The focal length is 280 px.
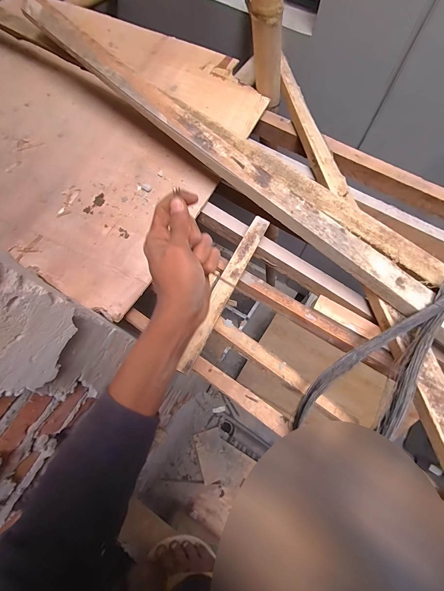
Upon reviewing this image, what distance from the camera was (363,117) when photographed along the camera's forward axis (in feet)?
3.49

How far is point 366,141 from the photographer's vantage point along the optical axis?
3.688ft

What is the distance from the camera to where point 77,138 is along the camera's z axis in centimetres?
73.2

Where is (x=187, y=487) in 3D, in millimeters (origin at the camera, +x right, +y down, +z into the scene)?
(-214, 1201, 1754)

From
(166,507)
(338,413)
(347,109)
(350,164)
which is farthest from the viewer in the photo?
(166,507)

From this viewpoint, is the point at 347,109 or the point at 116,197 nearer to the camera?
the point at 116,197

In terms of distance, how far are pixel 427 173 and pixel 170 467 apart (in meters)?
2.04

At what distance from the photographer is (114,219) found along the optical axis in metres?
0.66

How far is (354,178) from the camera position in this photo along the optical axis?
2.516ft

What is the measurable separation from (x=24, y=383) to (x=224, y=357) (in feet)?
7.08

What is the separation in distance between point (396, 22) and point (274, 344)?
160.9cm

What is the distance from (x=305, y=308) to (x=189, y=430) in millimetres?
1512

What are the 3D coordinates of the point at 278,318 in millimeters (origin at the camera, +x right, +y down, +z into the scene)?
(391, 161, 1960)

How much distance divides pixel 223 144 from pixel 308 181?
0.20 metres

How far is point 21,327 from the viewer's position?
254 millimetres

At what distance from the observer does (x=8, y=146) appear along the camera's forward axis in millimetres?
724

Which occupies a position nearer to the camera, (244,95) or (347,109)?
(244,95)

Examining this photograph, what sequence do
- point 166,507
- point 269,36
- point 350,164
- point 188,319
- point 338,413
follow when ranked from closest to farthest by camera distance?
point 188,319 < point 338,413 < point 269,36 < point 350,164 < point 166,507

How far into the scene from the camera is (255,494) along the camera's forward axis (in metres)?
1.71

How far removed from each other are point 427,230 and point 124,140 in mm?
779

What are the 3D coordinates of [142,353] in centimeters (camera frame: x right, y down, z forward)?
(-7.3, 5.3, 25.6)

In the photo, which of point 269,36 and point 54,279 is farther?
point 269,36

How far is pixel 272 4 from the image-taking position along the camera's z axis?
607 millimetres
